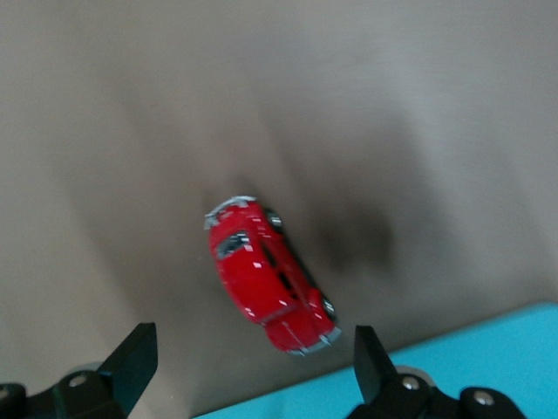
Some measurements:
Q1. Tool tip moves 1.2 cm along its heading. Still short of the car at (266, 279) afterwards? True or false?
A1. True

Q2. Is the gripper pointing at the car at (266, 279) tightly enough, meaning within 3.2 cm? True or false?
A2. True

